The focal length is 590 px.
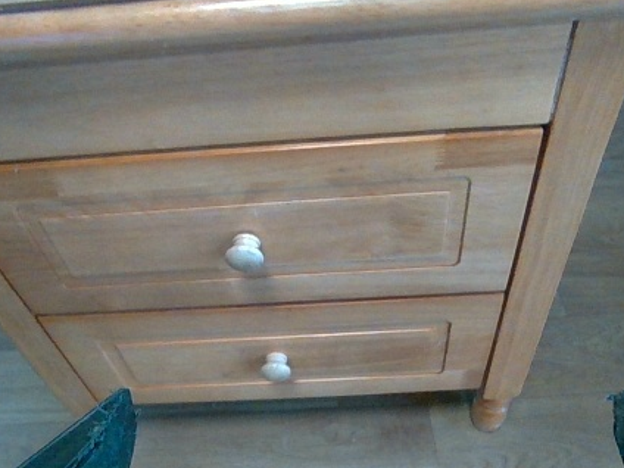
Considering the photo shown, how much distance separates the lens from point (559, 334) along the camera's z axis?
706mm

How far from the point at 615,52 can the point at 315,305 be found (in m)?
0.263

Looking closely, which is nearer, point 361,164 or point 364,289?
point 361,164

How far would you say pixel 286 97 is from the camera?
32.8cm

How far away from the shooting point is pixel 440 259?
41.9 centimetres

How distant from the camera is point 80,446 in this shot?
0.261 ft

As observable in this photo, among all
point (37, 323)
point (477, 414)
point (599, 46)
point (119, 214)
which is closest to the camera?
point (599, 46)

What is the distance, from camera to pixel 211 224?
1.299 feet

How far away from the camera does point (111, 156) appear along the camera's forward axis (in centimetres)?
36.1

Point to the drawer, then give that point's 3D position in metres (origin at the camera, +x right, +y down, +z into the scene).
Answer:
(247, 225), at (-0.043, -0.005, 0.395)

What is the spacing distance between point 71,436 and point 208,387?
49.1cm

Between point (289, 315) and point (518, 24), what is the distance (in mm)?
270

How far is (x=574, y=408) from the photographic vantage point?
64.0 centimetres

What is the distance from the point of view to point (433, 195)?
0.376 meters

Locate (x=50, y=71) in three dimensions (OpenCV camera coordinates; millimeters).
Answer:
(-139, -86, 316)

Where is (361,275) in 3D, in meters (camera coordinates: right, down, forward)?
(0.036, 0.031, 0.432)

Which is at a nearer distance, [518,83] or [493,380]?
[518,83]

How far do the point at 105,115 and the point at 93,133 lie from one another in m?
0.016
